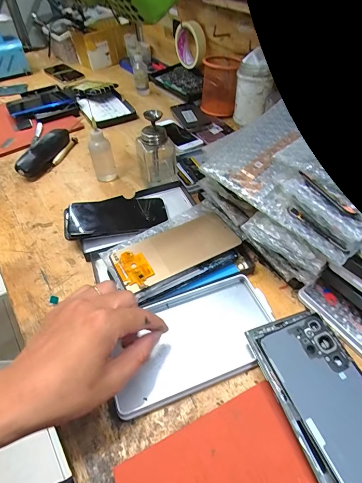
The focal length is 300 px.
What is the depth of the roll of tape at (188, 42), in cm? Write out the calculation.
Edge pixels: (184, 21), (191, 69)
Real span ≈ 11.3 cm
Span in pixels = √((191 - 184)² + (69 - 21)²) = 49 px
Depth = focal length · real span / span in pixels = 300 · 11.3 / 49 = 69.2 cm
